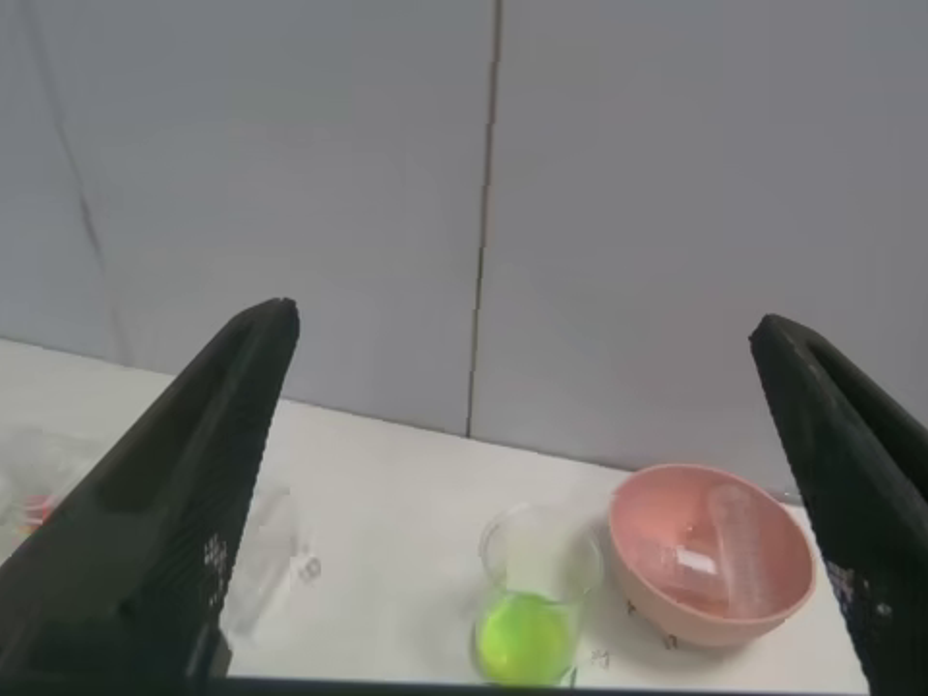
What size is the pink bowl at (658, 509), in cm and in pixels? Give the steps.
Physical size ≈ 14.9 cm
Edge pixels: (641, 472), (768, 631)
Apparent size = √((768 - 641)² + (631 - 472)²) = 203 px
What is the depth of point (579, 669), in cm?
44.8
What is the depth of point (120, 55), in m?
0.508
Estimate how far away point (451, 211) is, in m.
0.520
